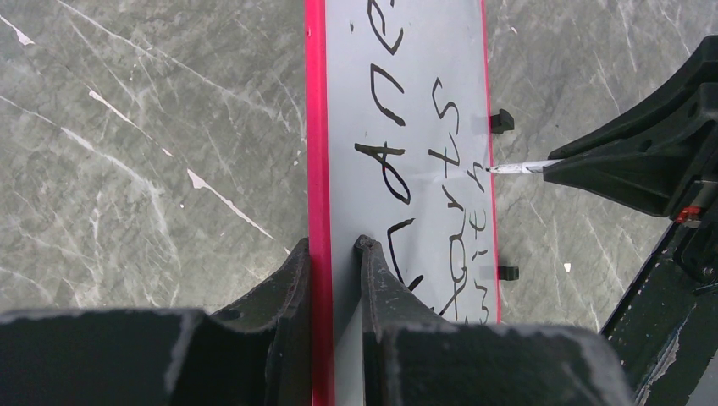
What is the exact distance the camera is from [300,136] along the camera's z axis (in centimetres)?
35.4

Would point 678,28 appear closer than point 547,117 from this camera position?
No

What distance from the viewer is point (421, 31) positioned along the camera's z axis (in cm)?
21.1

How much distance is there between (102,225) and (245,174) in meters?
0.132

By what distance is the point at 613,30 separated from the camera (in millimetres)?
419

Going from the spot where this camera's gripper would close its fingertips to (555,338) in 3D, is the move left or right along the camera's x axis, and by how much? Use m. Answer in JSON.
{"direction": "right", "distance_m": 0.024}

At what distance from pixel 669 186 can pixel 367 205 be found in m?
0.208

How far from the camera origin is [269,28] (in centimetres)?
35.6

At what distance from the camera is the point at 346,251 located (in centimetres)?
13.3

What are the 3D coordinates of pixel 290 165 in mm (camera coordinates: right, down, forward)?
(-64, -38, 351)

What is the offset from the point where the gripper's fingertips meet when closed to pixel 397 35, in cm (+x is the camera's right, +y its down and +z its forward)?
(2.6, -10.3, 3.3)

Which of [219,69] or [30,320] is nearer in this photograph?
[30,320]

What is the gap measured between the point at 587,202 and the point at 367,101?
0.351 metres

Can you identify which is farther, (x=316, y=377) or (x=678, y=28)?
(x=678, y=28)

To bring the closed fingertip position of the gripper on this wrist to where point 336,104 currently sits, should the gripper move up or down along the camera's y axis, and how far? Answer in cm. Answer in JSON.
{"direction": "up", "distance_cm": 5.4}

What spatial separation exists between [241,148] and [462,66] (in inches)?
8.19

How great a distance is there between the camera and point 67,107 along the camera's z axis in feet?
1.060

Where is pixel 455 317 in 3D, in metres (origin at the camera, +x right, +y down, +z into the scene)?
(0.064, 0.074, 0.239)

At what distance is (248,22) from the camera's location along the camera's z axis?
0.353m

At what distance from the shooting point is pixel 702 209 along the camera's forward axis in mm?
221

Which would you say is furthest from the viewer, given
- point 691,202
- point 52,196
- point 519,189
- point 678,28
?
point 678,28

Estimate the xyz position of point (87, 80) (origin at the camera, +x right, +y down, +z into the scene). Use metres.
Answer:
(-0.245, -0.113, 0.327)

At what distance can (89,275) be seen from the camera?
0.317 m

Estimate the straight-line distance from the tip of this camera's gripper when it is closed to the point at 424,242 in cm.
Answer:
6.5

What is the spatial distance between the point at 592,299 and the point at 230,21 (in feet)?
1.542

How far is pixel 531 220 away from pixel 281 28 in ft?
1.059

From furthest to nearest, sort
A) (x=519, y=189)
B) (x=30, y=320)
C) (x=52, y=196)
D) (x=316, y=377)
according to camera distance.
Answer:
(x=519, y=189) > (x=52, y=196) > (x=316, y=377) > (x=30, y=320)
